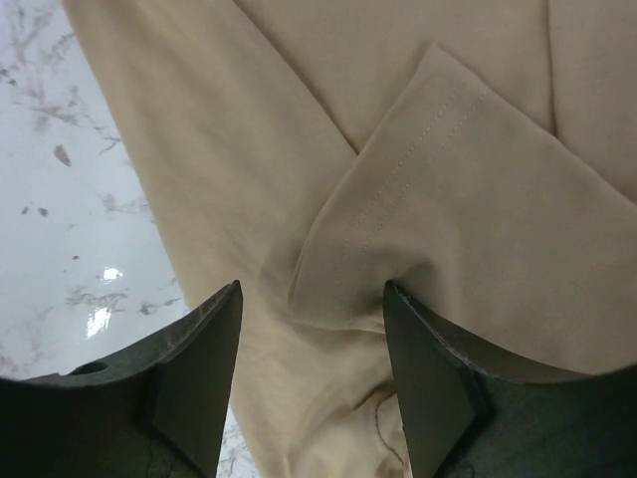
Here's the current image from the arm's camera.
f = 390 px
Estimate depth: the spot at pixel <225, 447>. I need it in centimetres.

21.1

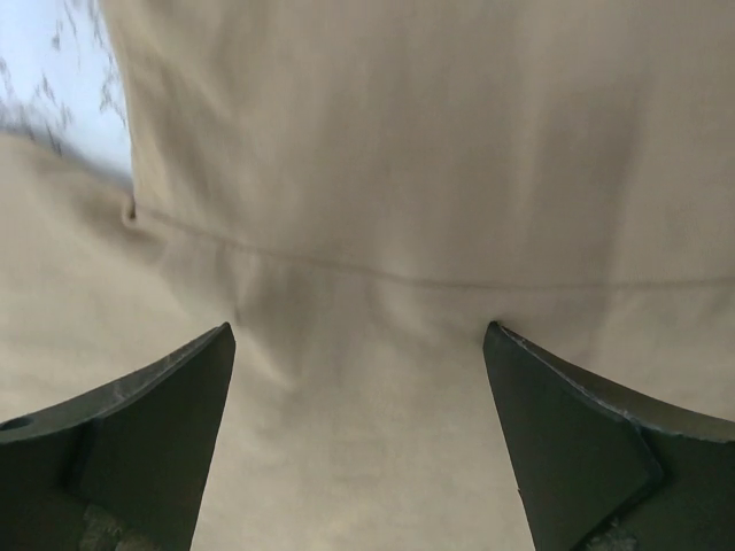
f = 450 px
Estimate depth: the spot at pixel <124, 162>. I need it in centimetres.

16.8

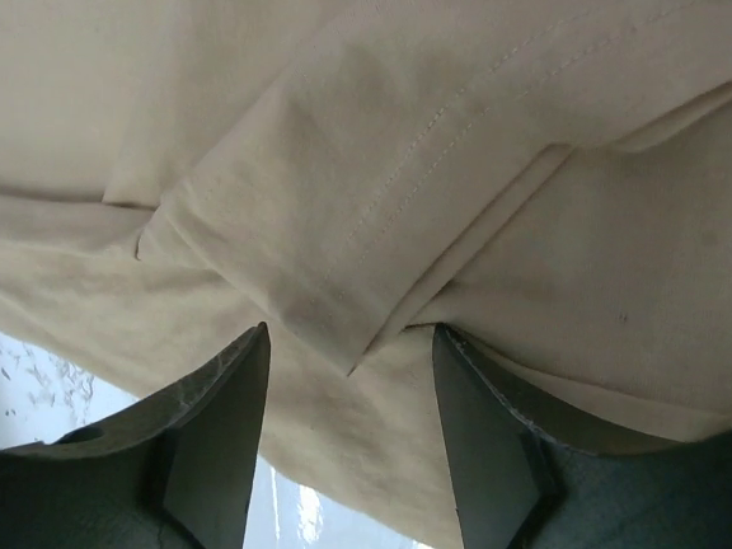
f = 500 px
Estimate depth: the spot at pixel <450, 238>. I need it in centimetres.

14.3

